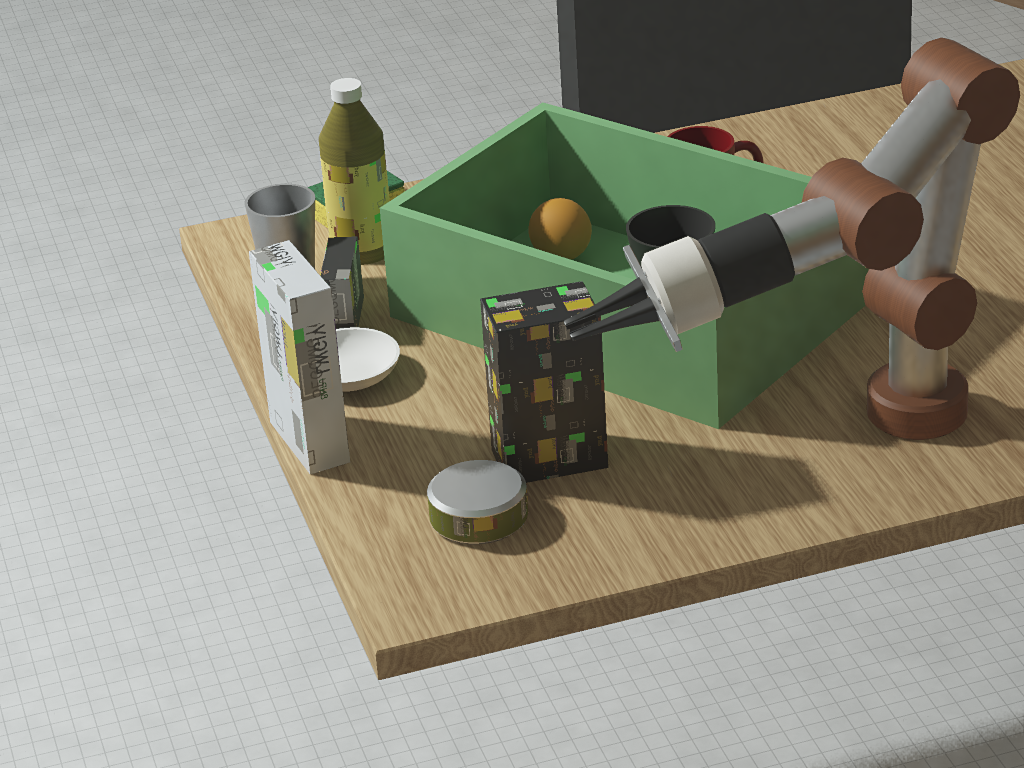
The surface at <330, 310> lies at roughly 2.35 metres from the camera.
The direct distance between the bottle located at <354, 170> and the box located at <544, 383> works out to 0.44 metres.
The bottle located at <354, 170> has a depth from the camera of 2.68 metres.
The scene depth at the surface at <424, 219> is 2.56 metres.
